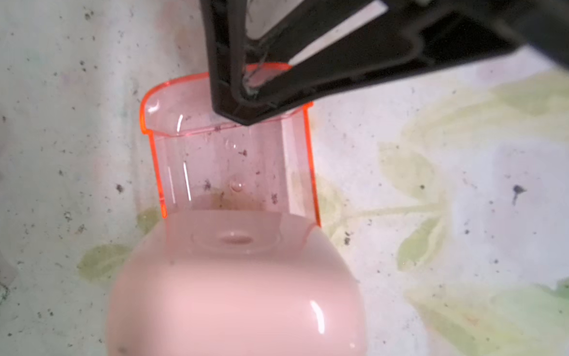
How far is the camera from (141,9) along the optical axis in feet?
0.41

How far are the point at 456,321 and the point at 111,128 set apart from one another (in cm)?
16.9

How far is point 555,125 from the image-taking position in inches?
6.08

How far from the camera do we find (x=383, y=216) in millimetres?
147

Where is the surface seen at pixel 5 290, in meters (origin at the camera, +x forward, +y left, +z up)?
(0.126, 0.123, -0.047)

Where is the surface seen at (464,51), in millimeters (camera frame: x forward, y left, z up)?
(69, -34, 23)

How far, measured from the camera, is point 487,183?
0.501 feet

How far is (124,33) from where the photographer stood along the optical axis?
124mm

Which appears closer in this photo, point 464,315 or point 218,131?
point 218,131

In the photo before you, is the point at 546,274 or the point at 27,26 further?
the point at 546,274

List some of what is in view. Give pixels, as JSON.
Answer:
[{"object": "clear pink tray", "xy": [228, 155]}, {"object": "pink pencil sharpener", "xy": [236, 346]}]

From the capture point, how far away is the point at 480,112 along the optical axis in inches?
5.87

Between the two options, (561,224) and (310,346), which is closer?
(310,346)

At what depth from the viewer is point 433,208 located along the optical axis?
150mm

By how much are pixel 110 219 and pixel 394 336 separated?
0.436ft

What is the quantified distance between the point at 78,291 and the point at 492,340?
18.4 centimetres

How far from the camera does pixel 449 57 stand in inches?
2.79

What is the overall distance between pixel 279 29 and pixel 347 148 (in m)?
0.06
